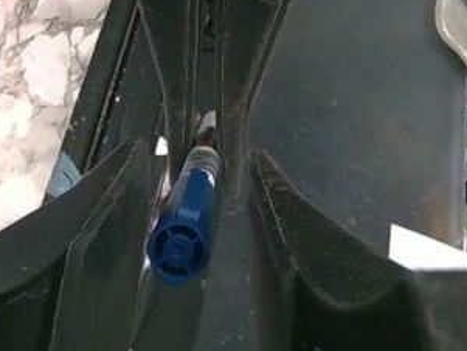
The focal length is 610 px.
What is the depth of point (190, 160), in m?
0.173
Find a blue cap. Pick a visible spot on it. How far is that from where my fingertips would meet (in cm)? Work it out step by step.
Where the fingertips would meet: at (190, 165), depth ≈ 14.9 cm
Blue cap: at (179, 244), depth ≈ 11.8 cm
Forward = object depth - fingertip depth = 11.8 - 14.9 = -3.1 cm
Right of the fingertips ≈ -0.1 cm
Down from the fingertips ≈ 1.2 cm
Distance = sqrt(forward^2 + right^2 + down^2) = sqrt((-3.1)^2 + (-0.1)^2 + 1.2^2) = 3.3 cm
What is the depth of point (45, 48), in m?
0.460
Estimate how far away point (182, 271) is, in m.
0.119
